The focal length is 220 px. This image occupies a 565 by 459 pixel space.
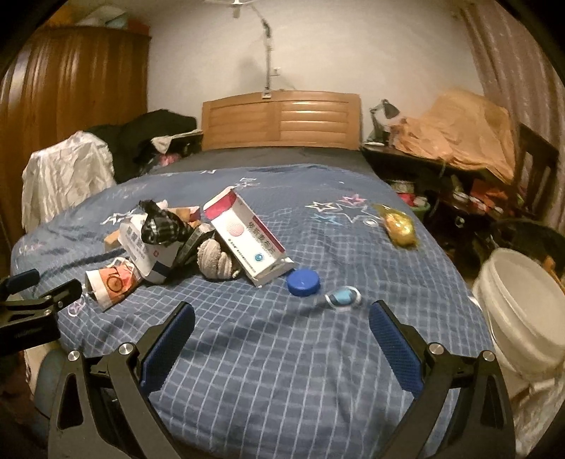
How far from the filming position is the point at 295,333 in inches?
7.18

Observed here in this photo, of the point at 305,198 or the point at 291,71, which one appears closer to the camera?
the point at 305,198

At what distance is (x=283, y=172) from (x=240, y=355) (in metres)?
0.80

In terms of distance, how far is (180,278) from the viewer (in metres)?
0.27

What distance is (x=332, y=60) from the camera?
54.85 inches

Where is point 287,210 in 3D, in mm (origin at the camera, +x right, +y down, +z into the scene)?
(10, -66, 475)

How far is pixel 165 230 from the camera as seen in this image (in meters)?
0.24

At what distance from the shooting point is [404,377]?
0.06m

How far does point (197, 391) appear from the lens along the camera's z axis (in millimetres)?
135

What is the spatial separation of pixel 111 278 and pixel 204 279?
0.13 meters

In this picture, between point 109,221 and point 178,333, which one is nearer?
point 178,333

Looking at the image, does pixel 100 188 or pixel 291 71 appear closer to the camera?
pixel 100 188

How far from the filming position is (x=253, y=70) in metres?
1.56

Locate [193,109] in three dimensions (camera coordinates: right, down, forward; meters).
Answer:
(-0.943, -1.385, 1.837)

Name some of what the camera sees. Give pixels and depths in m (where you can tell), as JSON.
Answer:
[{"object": "lamp", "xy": [389, 109], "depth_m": 1.245}, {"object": "blue cap", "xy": [303, 281], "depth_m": 0.246}, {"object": "white bucket", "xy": [523, 311]}, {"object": "yellow wrapper", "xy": [399, 226], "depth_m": 0.327}]

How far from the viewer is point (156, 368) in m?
0.06

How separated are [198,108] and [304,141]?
3.910 ft

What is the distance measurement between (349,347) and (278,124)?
6.376 feet
